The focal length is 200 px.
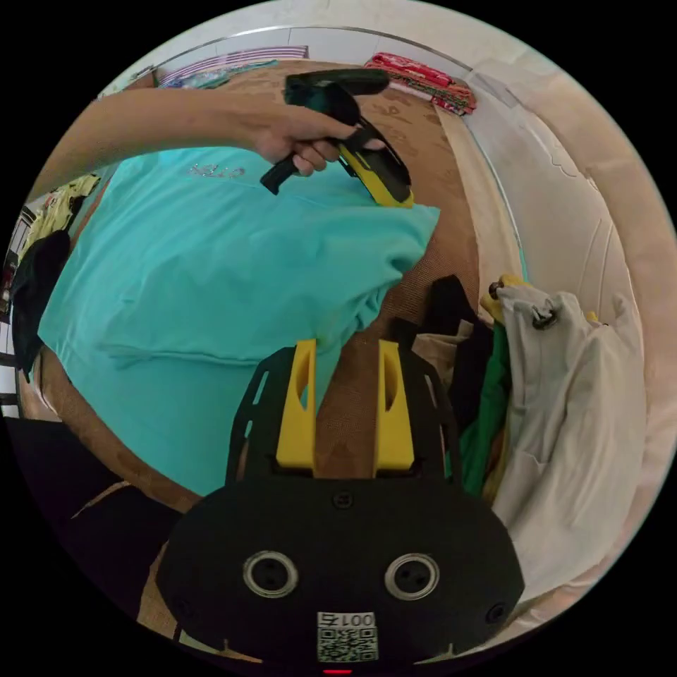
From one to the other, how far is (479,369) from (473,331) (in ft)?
0.159

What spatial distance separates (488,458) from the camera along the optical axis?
135 mm

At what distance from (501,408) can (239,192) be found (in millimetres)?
394

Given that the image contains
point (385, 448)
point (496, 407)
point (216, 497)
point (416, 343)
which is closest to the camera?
point (216, 497)

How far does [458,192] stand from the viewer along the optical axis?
29.2 centimetres

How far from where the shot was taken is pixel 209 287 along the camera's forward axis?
0.191 meters

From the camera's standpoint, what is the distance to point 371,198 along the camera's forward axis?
9.00 inches

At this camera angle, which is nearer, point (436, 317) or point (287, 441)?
point (287, 441)

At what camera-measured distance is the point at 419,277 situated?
24.3 centimetres

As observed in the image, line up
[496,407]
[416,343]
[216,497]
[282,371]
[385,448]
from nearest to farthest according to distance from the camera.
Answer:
[216,497]
[385,448]
[282,371]
[496,407]
[416,343]

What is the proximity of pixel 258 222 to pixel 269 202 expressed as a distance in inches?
1.39

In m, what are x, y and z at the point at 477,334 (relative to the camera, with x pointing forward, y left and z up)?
(0.188, -0.151, 0.012)

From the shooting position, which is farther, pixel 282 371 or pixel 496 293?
pixel 496 293

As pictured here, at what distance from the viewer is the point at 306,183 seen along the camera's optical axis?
0.224m

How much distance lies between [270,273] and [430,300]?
19.9 cm

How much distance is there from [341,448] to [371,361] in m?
0.101

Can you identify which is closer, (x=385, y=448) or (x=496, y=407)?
(x=385, y=448)

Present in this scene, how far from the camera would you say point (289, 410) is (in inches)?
2.96

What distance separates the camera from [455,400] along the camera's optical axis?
17.5cm

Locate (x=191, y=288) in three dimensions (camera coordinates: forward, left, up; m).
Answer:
(0.188, 0.174, 0.066)

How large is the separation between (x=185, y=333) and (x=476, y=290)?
39.9cm

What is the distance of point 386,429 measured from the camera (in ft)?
0.225

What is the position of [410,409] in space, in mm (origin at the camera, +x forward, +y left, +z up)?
(75, -28, -26)
